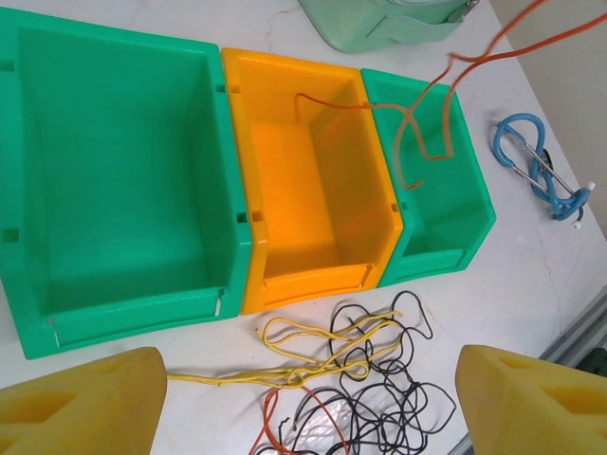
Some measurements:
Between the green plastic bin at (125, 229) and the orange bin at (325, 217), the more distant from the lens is the orange bin.
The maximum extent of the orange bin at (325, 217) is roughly 179 millimeters.
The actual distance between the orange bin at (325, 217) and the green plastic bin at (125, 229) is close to 168 millimeters.
